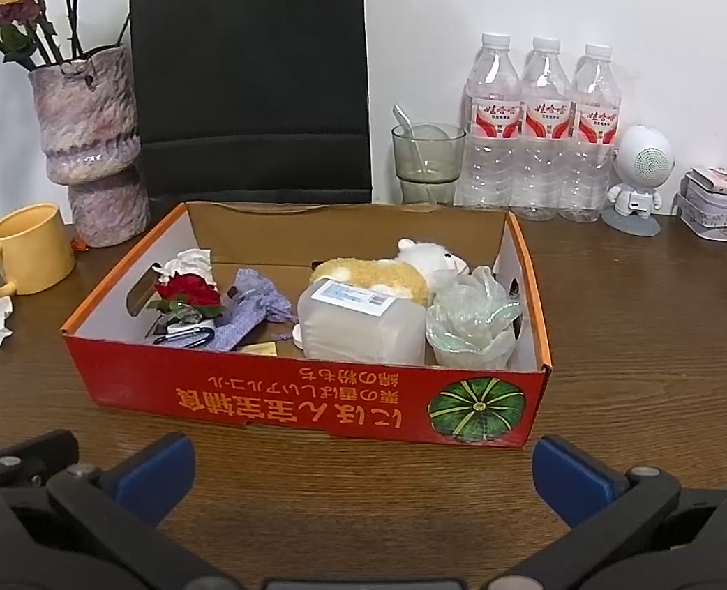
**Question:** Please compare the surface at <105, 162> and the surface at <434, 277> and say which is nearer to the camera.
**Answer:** the surface at <434, 277>

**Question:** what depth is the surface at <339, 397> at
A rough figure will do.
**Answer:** 32 centimeters

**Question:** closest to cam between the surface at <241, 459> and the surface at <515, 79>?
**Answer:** the surface at <241, 459>

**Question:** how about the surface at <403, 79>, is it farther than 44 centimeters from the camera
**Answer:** yes

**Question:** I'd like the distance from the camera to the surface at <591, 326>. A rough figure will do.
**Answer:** 44 centimeters

